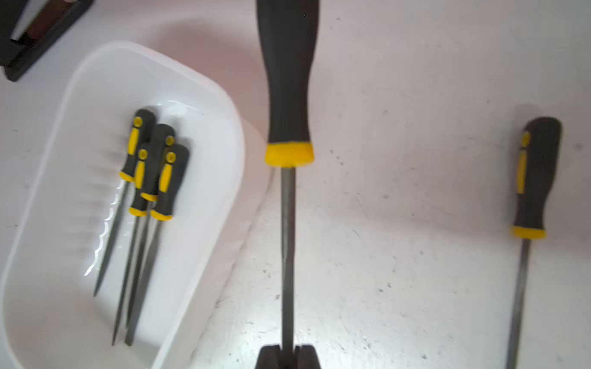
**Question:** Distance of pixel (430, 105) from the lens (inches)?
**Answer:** 7.6 inches

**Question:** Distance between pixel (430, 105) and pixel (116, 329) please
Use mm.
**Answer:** 316 millimetres

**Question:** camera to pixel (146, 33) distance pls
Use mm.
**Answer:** 287 millimetres

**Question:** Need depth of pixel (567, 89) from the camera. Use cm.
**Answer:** 16.9 centimetres

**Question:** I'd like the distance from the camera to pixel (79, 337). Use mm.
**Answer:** 250 millimetres

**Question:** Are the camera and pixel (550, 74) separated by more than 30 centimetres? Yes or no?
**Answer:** no

